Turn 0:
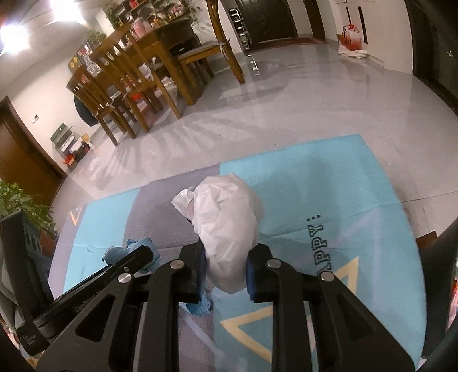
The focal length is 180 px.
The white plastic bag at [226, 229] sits 3.4 inches from the camera.
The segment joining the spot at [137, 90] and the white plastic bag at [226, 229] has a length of 55.7 inches.
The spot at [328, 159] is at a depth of 8.1 inches.
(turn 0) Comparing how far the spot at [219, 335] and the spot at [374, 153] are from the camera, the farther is the spot at [374, 153].
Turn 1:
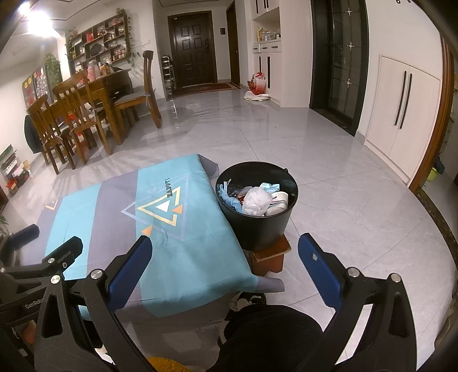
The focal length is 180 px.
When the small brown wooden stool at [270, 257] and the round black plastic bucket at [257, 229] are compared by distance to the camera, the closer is the round black plastic bucket.
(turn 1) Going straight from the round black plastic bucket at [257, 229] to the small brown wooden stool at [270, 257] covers 5.9 inches.
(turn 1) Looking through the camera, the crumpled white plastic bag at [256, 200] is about 16.4 inches away.
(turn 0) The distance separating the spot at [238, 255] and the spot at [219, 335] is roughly 4.6 inches.
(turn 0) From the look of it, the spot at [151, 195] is 11.0 inches from the camera.
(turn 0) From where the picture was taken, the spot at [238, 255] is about 3.4 inches away.
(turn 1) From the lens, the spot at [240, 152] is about 49.4 inches away.
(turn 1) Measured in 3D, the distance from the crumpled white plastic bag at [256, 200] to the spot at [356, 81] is 81.9 inches.
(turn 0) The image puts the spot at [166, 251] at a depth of 8.1 inches.
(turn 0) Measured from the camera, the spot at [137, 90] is 42.0 inches away.
